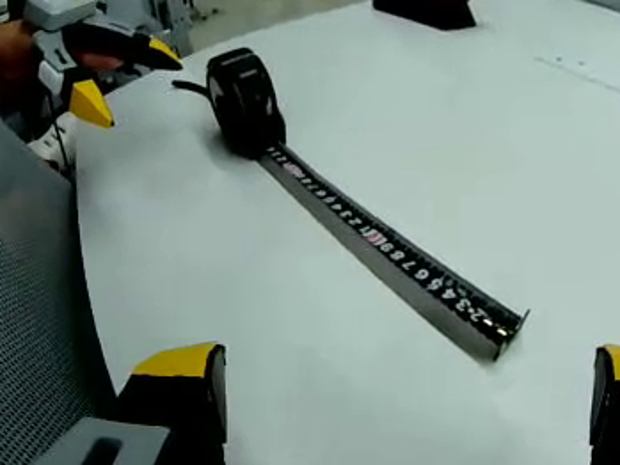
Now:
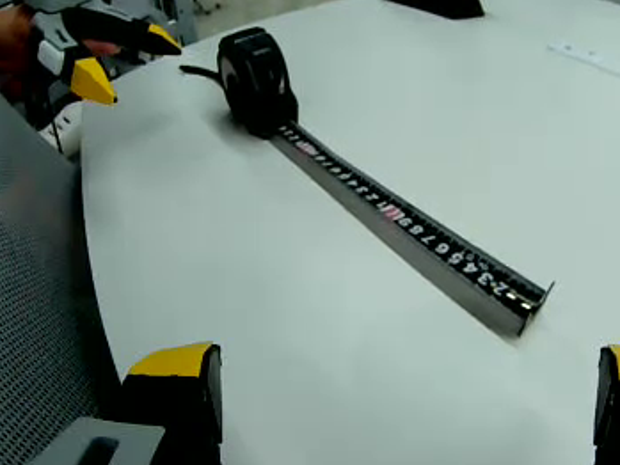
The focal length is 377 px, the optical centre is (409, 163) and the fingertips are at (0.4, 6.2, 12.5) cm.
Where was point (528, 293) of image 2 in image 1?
[504, 320]
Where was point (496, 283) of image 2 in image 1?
[474, 309]
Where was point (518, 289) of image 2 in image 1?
[495, 316]
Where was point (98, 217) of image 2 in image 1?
[93, 233]
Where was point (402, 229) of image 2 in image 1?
[383, 255]
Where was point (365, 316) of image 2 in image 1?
[346, 339]
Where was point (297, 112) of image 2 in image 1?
[284, 133]
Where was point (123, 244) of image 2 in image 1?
[118, 261]
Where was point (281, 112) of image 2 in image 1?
[269, 133]
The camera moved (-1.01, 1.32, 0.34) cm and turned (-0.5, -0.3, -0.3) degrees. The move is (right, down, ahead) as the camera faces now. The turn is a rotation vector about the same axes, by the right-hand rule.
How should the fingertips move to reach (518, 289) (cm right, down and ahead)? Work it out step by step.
Same point in image 1: (495, 316)
Lens distortion: too large to triangulate
Estimated depth ≈ 17.3 cm
Right of the camera ≈ 5.4 cm
Down from the camera ≈ 6.2 cm
From the fingertips = (right, down, depth) - fingertips = (5.4, 6.2, 17.3) - (0.4, 6.2, 12.5) = (5.0, 0.0, 4.8) cm
Between the fingers? no
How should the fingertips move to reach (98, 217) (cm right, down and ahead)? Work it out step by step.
Same point in image 1: (93, 233)
Lens distortion: too large to triangulate
Estimated depth ≈ 21.9 cm
Right of the camera ≈ -24.4 cm
Down from the camera ≈ 4.2 cm
From the fingertips = (right, down, depth) - fingertips = (-24.4, 4.2, 21.9) - (0.4, 6.2, 12.5) = (-24.8, -2.0, 9.4) cm
Between the fingers? no
